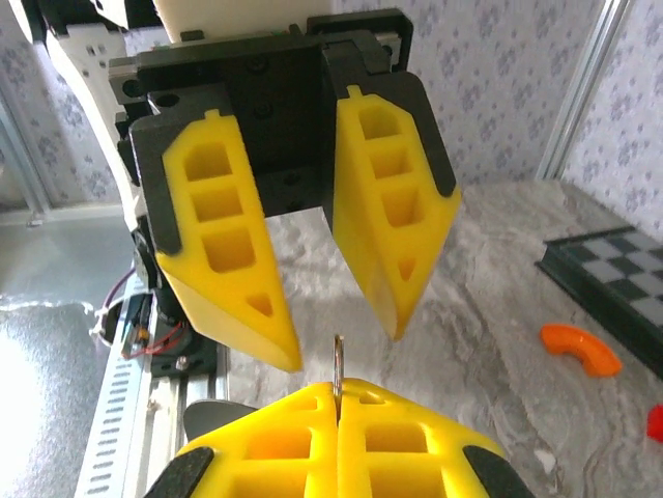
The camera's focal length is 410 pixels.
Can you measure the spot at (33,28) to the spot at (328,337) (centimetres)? 42.8 centimetres or so.
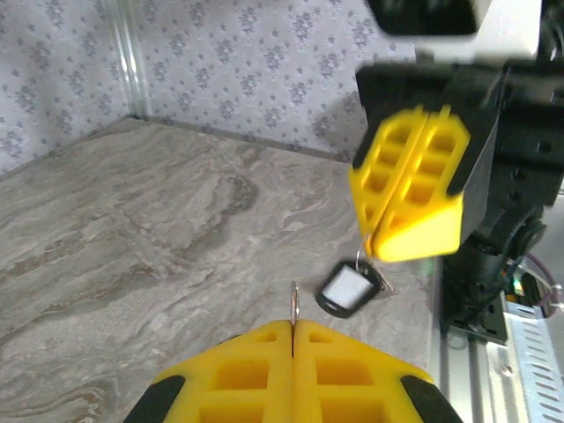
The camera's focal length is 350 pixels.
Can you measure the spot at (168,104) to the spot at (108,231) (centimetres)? 47.8 centimetres or so.
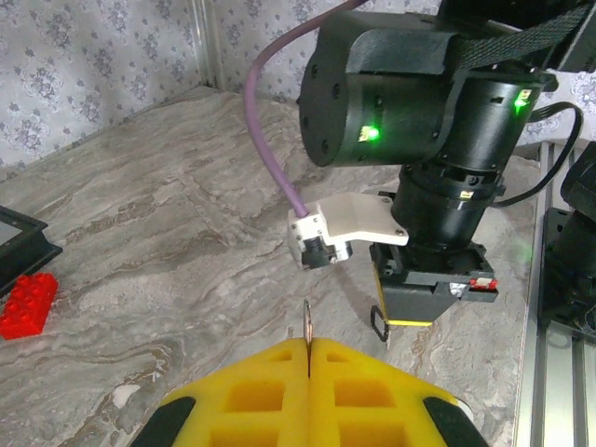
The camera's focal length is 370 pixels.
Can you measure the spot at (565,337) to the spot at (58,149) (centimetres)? 77.5 centimetres or so.
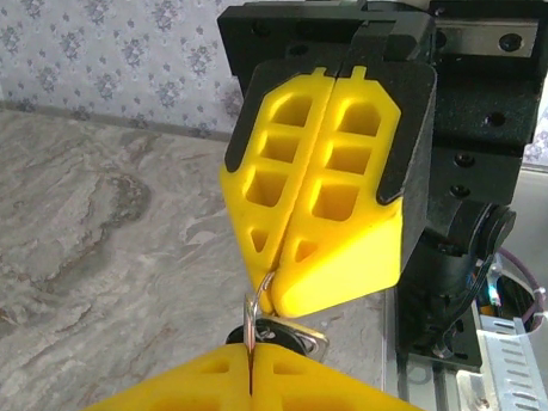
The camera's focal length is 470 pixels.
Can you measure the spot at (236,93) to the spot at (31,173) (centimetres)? 33.7 centimetres or so.
